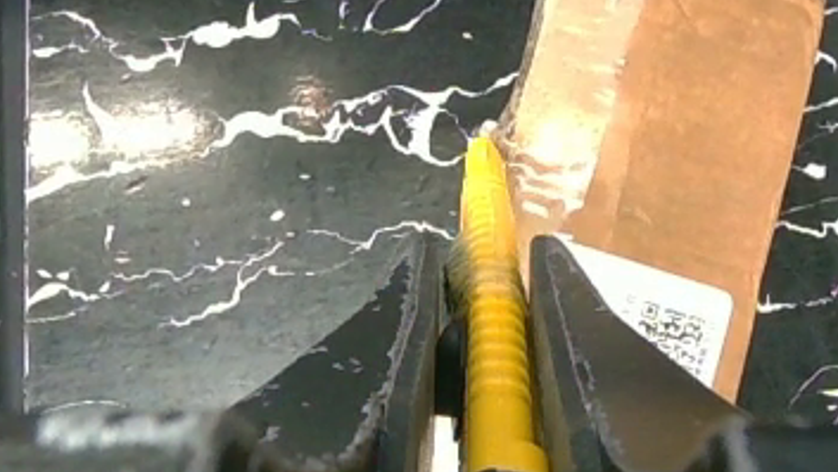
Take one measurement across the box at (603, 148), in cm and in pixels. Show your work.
Real size ≈ 7.2 cm
Edges: (501, 125), (783, 191)
Apparent size = √((783 − 501)² + (191 − 125)²) = 290 px
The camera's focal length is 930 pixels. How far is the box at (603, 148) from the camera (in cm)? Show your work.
Depth = focal length × real size ÷ apparent size = 930 × 7.2 ÷ 290 = 23.1 cm
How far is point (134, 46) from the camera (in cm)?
31.1
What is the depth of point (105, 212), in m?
0.30
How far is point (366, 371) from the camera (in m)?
0.09
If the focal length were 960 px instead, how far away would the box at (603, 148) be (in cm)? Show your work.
Depth = focal length × real size ÷ apparent size = 960 × 7.2 ÷ 290 = 23.8 cm
